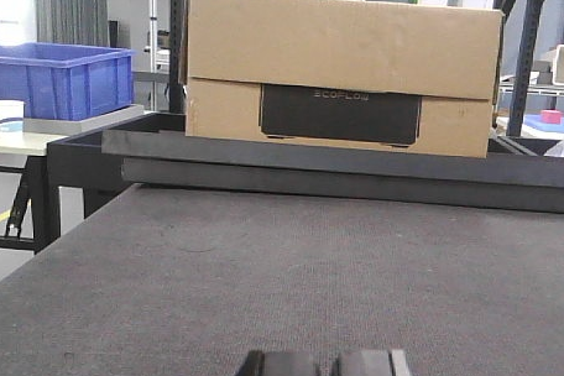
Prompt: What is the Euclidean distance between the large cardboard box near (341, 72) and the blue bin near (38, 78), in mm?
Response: roughly 834 mm

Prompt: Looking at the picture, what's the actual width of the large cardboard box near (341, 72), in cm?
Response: Around 20.6 cm across.

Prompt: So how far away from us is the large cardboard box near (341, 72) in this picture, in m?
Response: It's 0.885 m away.

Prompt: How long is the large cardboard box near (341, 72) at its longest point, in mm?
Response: It's about 450 mm long.

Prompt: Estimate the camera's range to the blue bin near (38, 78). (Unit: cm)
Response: I'd estimate 139.2 cm.

